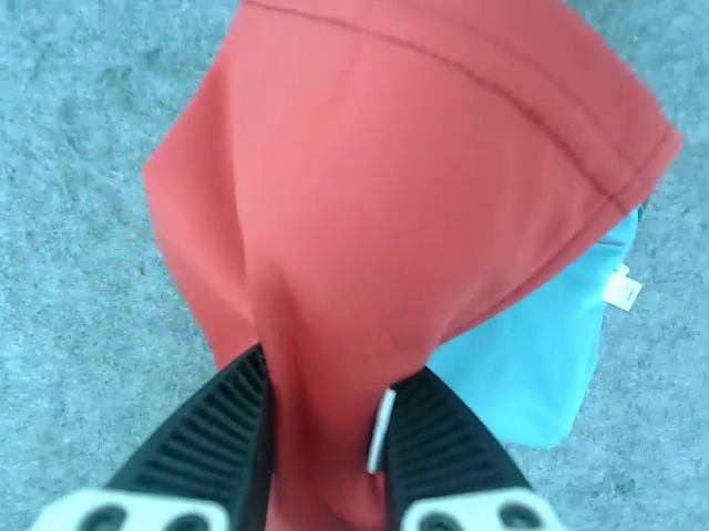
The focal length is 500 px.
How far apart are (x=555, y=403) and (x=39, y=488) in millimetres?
268

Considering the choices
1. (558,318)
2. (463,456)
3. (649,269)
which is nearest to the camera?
(463,456)

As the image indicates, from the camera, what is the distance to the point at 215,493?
0.264 feet

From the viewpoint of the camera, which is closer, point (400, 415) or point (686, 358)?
point (400, 415)

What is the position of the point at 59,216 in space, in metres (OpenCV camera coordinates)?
(-0.148, -0.024, 0.242)

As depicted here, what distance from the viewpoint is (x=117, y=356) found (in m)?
0.26

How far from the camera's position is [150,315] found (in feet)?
0.84

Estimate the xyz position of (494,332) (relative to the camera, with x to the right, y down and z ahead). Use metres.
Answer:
(0.060, 0.031, 0.233)

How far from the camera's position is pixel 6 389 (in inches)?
9.96

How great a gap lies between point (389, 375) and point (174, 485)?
51 mm

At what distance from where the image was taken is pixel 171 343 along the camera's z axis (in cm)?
25.9

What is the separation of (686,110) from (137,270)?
0.987 ft

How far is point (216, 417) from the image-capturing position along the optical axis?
96mm

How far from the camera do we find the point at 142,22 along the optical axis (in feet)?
0.76

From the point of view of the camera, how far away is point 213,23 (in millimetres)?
235

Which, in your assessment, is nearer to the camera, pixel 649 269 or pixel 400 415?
pixel 400 415

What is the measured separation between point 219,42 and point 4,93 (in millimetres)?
102

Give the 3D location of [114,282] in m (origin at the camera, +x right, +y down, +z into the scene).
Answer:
(-0.125, 0.008, 0.251)

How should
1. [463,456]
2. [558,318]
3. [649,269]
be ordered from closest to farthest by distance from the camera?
[463,456] < [558,318] < [649,269]

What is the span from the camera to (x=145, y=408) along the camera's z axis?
0.26m

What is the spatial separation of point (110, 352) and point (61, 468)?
0.229 ft

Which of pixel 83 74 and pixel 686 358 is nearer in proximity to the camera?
pixel 83 74

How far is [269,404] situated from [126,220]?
0.575 feet
